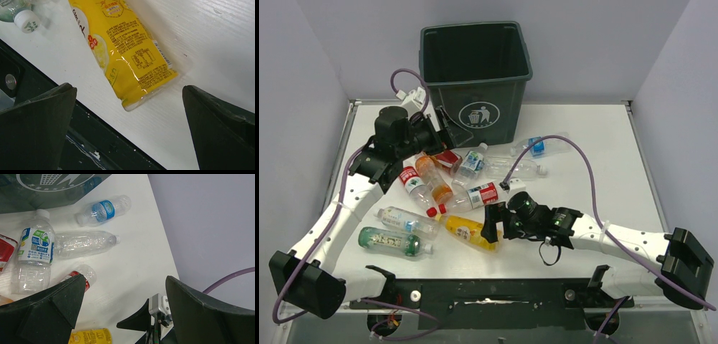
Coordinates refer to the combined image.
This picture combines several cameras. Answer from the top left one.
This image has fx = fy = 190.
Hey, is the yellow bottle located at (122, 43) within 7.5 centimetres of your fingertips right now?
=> Yes.
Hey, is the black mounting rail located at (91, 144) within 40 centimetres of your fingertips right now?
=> Yes.
